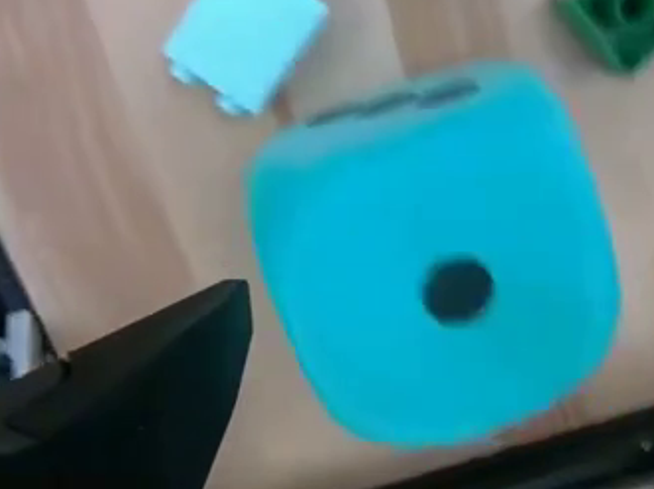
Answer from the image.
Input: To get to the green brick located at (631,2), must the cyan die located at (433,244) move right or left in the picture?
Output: Right
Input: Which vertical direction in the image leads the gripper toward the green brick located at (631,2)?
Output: Up
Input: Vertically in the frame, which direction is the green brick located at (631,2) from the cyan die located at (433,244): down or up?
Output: Up
